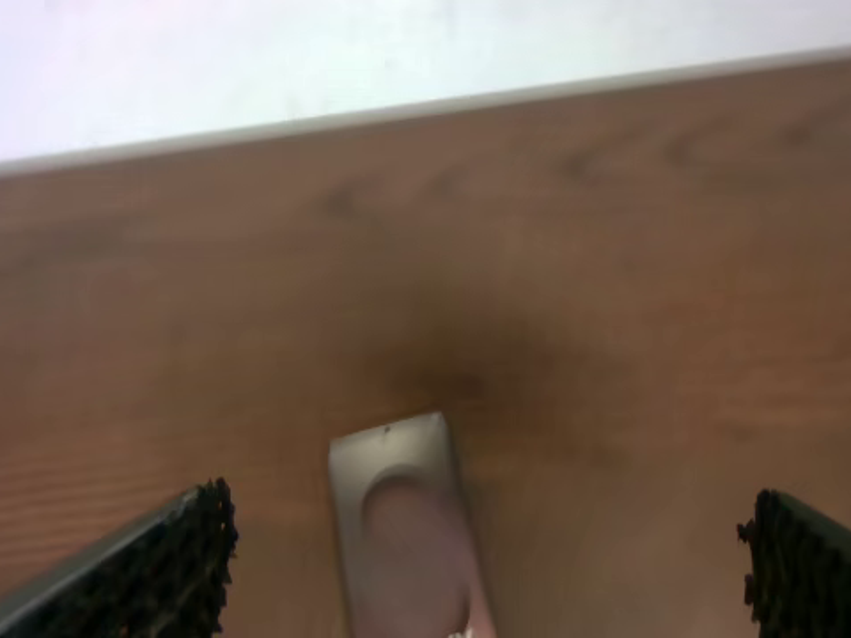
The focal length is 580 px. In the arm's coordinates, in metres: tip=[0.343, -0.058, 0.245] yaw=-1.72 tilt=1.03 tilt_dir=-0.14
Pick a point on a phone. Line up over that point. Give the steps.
Phone: at (406, 541)
Going straight down, the gripper lands at: (506, 636)
Error right in the picture ≈ -0.059 m
Error up in the picture ≈ 0.048 m
Picture right, in the arm's axes = (cos(yaw), sin(yaw)) = (cos(-1.72), sin(-1.72)) = (-0.149, -0.989)
Picture up, in the arm's axes = (-sin(yaw), cos(yaw)) = (0.989, -0.149)
Move = error right × picture right + error up × picture up = -0.059 × (-0.149, -0.989) + 0.048 × (0.989, -0.149) = (0.056, 0.051) m
New position = tip + move = (0.343, -0.058) + (0.056, 0.051) = (0.399, -0.007) m
Distance to move = √(0.056² + 0.051²) = 0.076 m
Lined up already (within 0.02 m)? 0.076 ≥ 0.02, so no
